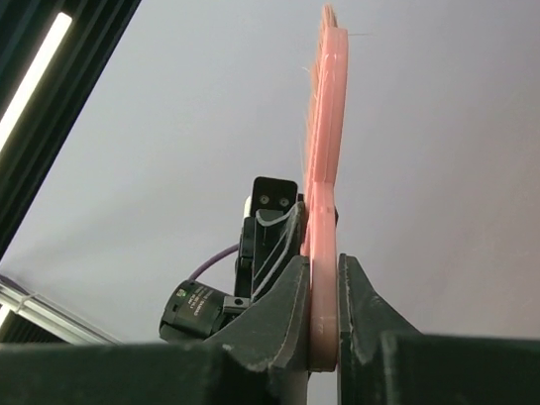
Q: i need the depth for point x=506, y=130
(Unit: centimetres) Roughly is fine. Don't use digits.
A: sixty-six centimetres
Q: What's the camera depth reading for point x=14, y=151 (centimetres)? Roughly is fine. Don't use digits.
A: two hundred thirty-nine centimetres
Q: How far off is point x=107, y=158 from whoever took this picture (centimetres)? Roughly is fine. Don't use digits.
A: seventy-three centimetres
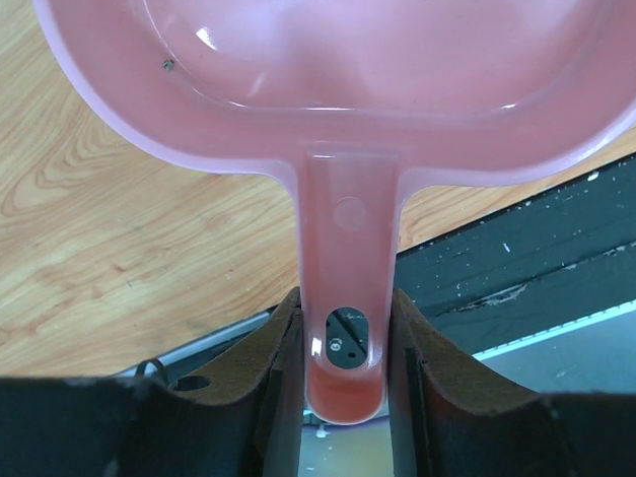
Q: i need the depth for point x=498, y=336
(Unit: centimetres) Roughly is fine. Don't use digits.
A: thirty-four centimetres
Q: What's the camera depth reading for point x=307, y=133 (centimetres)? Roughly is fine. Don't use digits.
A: twelve centimetres
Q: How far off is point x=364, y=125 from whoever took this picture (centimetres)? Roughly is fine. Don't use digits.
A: twelve centimetres
